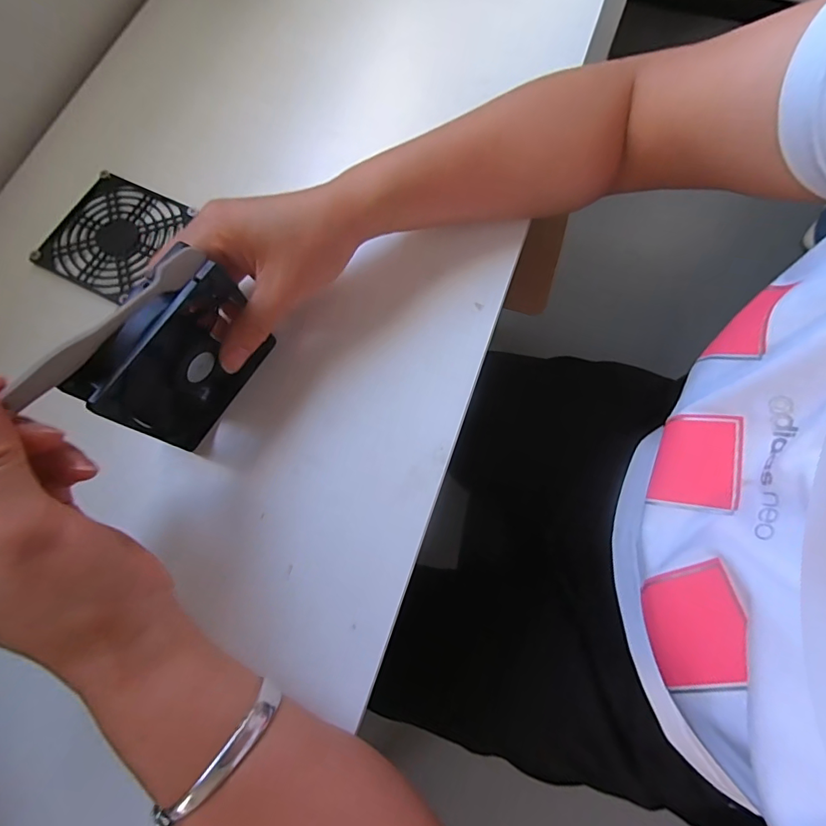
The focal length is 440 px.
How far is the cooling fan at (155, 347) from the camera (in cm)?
24.9
